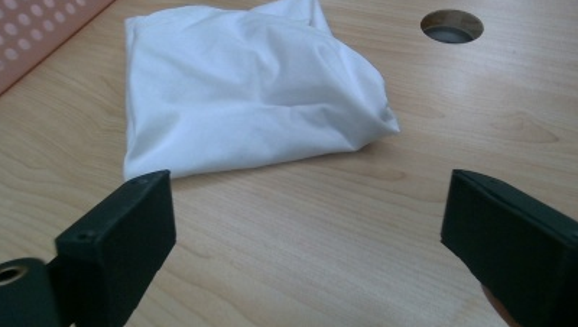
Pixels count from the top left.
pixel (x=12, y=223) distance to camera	8.1 inches
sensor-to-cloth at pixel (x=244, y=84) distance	8.6 inches
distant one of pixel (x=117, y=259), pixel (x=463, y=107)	pixel (x=463, y=107)
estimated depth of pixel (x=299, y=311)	6.2 inches
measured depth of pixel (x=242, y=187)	7.9 inches
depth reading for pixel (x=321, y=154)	8.2 inches
